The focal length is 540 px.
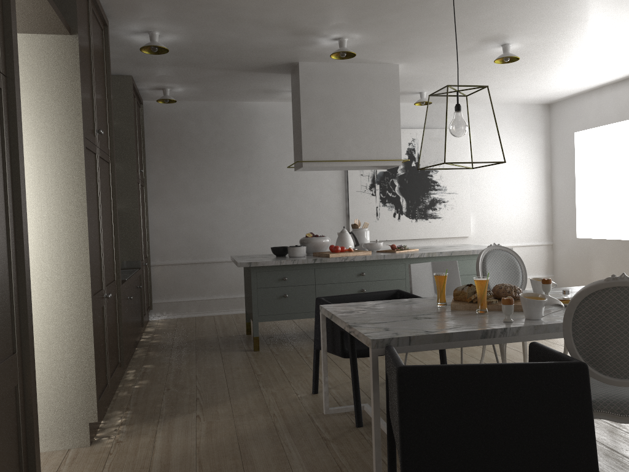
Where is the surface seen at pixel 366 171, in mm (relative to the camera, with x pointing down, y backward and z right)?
(-760, -6391, 609)

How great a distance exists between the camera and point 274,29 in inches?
150

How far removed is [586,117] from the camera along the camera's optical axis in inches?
248

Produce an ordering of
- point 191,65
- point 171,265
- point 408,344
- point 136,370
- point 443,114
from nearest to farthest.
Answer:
1. point 408,344
2. point 443,114
3. point 136,370
4. point 191,65
5. point 171,265

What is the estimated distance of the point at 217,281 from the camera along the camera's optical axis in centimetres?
609

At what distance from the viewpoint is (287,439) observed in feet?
8.50

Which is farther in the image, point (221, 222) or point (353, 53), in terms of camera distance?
point (221, 222)

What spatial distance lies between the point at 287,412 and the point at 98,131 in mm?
1863

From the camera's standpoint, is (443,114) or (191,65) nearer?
(443,114)

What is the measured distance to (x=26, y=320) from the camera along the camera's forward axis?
5.27 ft

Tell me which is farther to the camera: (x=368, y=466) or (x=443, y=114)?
(x=443, y=114)

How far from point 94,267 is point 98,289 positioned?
16 centimetres

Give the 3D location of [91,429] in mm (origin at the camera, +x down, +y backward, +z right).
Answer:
(933, -2630, -1078)

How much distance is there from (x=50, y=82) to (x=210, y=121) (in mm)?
3567

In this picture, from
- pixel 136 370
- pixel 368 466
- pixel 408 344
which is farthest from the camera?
pixel 136 370

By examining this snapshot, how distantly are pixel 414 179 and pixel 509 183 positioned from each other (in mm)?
1284

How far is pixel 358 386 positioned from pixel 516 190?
4929mm

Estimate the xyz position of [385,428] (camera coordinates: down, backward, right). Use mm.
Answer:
(923, -2620, 341)

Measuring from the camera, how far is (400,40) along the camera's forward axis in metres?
4.15

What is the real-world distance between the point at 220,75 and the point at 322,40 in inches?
49.9

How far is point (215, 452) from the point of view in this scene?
2469mm

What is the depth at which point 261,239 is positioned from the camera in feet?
20.3

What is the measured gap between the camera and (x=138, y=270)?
473 centimetres
